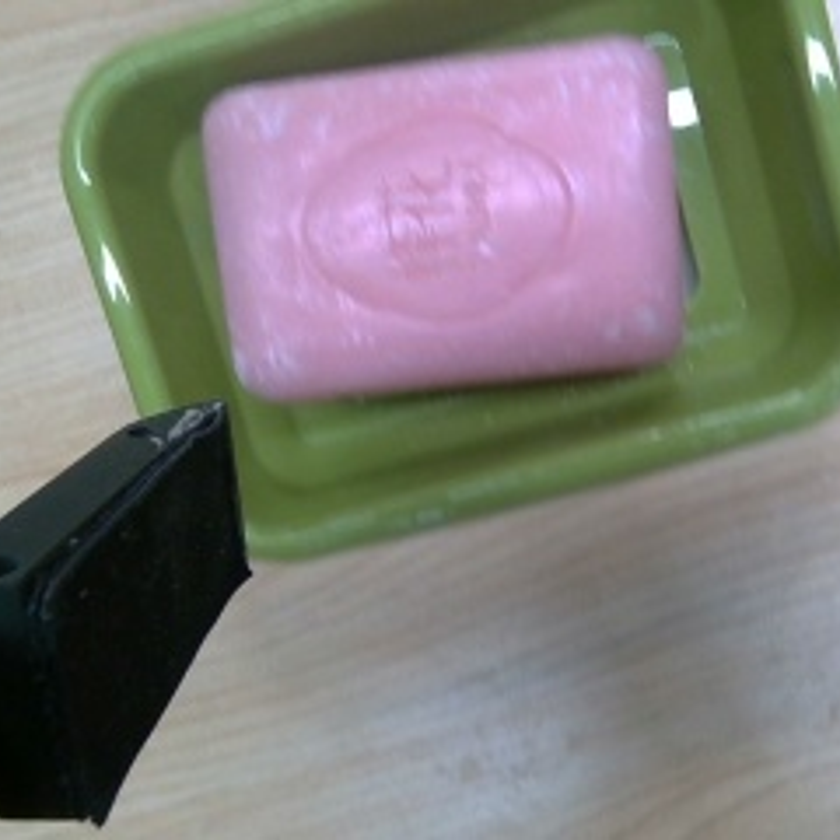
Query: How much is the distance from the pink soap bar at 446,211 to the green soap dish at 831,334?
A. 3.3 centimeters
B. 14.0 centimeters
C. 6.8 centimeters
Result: C. 6.8 centimeters
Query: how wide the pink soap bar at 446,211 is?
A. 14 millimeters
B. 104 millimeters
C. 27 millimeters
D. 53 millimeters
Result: D. 53 millimeters
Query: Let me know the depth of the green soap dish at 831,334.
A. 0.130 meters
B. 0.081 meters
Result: A. 0.130 meters
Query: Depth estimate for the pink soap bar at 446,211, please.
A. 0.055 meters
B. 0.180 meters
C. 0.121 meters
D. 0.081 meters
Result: C. 0.121 meters
